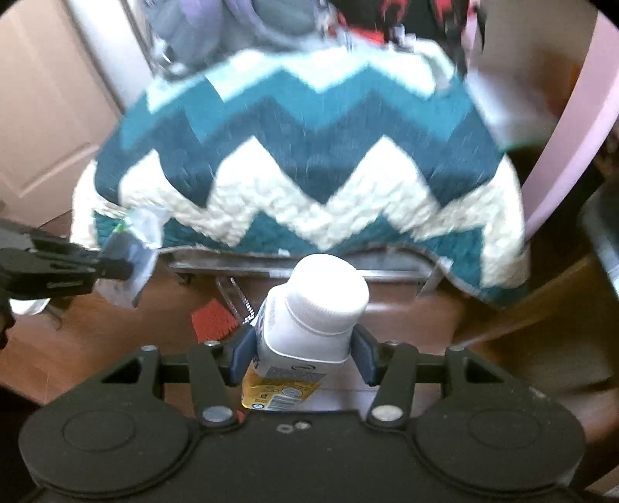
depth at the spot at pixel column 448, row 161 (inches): 10.8
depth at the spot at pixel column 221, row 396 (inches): 2.5
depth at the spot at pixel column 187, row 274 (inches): 26.0
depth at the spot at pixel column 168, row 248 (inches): 19.0
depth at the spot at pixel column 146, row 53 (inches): 19.7
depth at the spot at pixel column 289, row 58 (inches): 16.5
